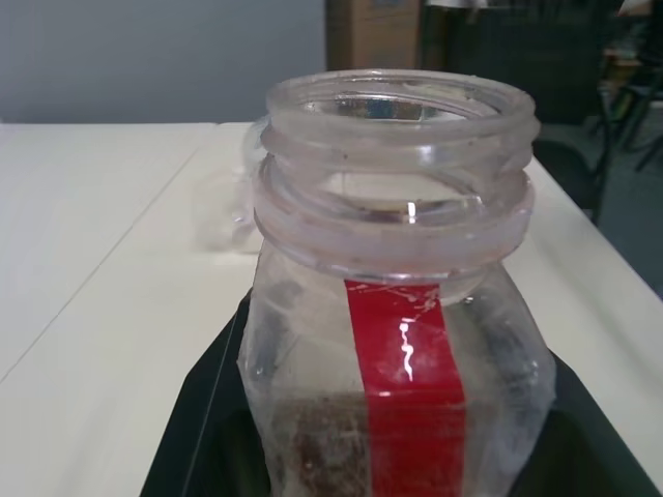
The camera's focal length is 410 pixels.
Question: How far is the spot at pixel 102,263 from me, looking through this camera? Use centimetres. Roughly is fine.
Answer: 33 centimetres

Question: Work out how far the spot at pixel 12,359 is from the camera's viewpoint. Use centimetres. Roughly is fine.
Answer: 25 centimetres

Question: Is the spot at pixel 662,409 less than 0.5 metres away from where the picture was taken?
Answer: yep

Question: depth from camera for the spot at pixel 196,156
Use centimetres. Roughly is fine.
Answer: 51 centimetres

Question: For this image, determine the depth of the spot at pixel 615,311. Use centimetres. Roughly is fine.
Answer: 28 centimetres

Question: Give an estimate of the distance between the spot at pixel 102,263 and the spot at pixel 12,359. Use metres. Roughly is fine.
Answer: 0.10 metres

